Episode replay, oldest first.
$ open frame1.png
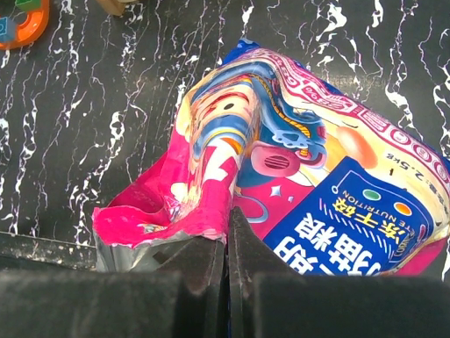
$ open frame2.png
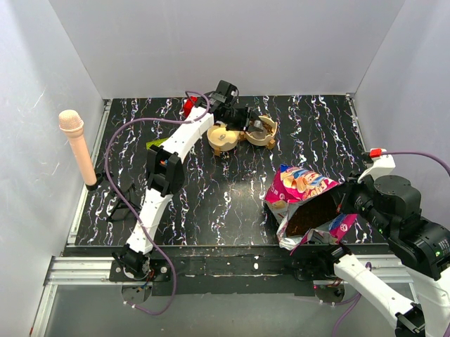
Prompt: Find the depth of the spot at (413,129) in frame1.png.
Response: Around 41.2 centimetres

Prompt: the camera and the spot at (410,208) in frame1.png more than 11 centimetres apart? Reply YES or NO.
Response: YES

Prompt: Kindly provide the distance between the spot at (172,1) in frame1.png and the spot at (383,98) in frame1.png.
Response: Around 35.0 centimetres

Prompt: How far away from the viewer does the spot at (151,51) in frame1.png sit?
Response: Around 53.0 centimetres

